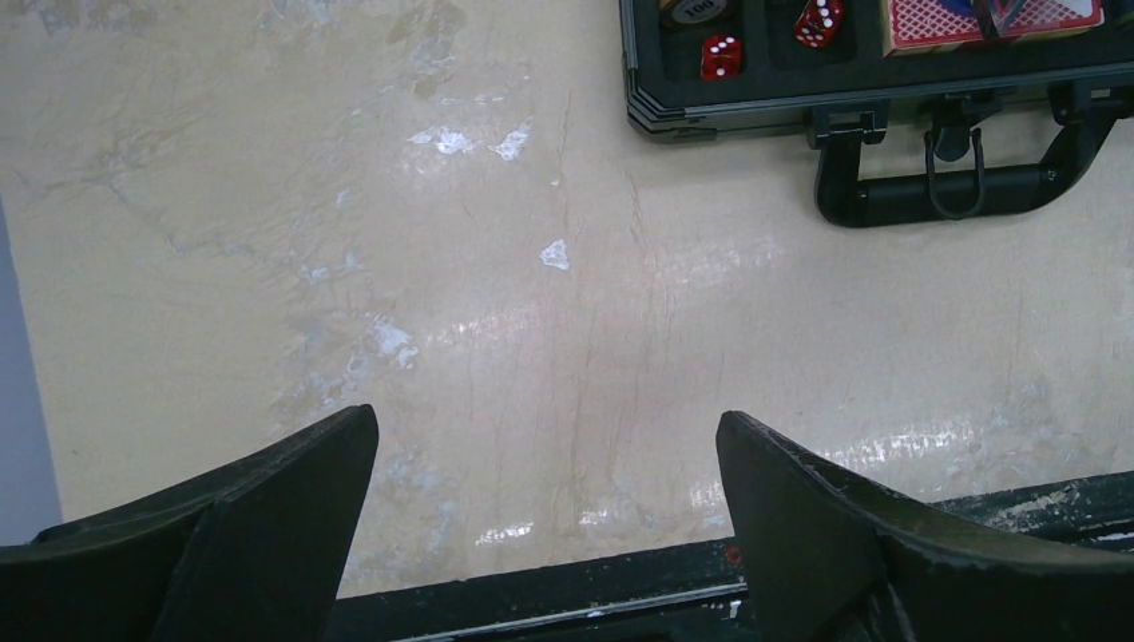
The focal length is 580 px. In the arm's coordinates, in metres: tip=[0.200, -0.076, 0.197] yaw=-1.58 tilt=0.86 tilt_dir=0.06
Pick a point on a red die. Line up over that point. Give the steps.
Red die: pixel (722, 46)
Going straight down, the gripper lands at: (585, 373)
Offset right in the image ~ 0.068 m
Offset up in the image ~ 0.165 m
Image right, in the arm's axes = (cos(yaw), sin(yaw)) = (cos(-1.58), sin(-1.58)) = (-0.009, -1.000)
Image up, in the arm's axes = (-sin(yaw), cos(yaw)) = (1.000, -0.009)
Move = offset right * image right + offset up * image up = 0.068 * (-0.009, -1.000) + 0.165 * (1.000, -0.009) = (0.164, -0.069) m
Goal = tip + move = (0.200, -0.076) + (0.164, -0.069) = (0.364, -0.145) m
Length of the move = sqrt(0.164**2 + (-0.069)**2) = 0.178 m
Lined up to begin with (within 0.02 m)? 0.178 >= 0.02, so no
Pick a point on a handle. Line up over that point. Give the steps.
Handle: pixel (907, 199)
Going straight down, the gripper lands at: (585, 373)
Offset right in the image ~ 0.170 m
Offset up in the image ~ 0.095 m
Image right, in the arm's axes = (cos(yaw), sin(yaw)) = (cos(-1.58), sin(-1.58)) = (-0.009, -1.000)
Image up, in the arm's axes = (-sin(yaw), cos(yaw)) = (1.000, -0.009)
Move = offset right * image right + offset up * image up = 0.170 * (-0.009, -1.000) + 0.095 * (1.000, -0.009) = (0.093, -0.171) m
Goal = tip + move = (0.200, -0.076) + (0.093, -0.171) = (0.293, -0.247) m
Length of the move = sqrt(0.093**2 + (-0.171)**2) = 0.195 m
Lined up to begin with (within 0.02 m)? 0.195 >= 0.02, so no
